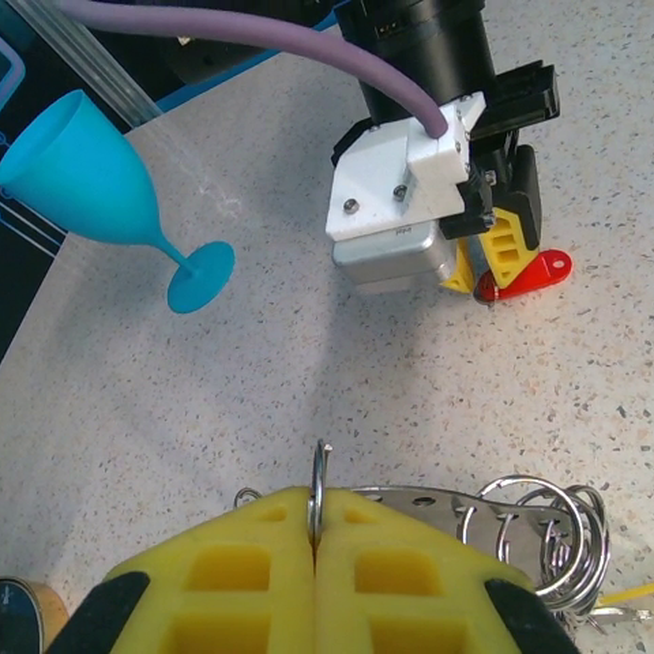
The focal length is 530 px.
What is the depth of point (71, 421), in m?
0.458
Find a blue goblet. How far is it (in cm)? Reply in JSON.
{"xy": [71, 166], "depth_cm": 33.2}
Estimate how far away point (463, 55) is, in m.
0.209
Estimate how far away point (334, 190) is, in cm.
20.4
